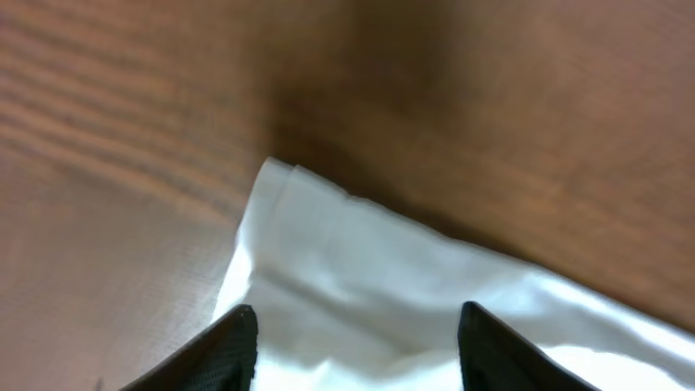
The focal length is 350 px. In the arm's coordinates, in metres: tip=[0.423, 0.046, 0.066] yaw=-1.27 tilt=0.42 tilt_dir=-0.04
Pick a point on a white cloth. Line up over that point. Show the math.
White cloth: pixel (355, 282)
Going straight down, the gripper lands at: (325, 256)
Gap right in the image ≈ 0.015 m
Gap up in the image ≈ -0.014 m
Image right, in the arm's axes = (cos(yaw), sin(yaw)) = (cos(-1.27), sin(-1.27)) = (0.296, -0.955)
Image up, in the arm's axes = (-sin(yaw), cos(yaw)) = (0.955, 0.296)
Move = gap right × image right + gap up × image up = 0.015 × (0.296, -0.955) + (-0.014) × (0.955, 0.296) = (-0.009, -0.018) m
Goal = tip + move = (0.423, 0.046) + (-0.009, -0.018) = (0.414, 0.028) m
Length of the move = √((-0.009)² + (-0.018)²) = 0.02012 m
Lined up to begin with (within 0.02 m)? 0.02012 ≥ 0.02, so no
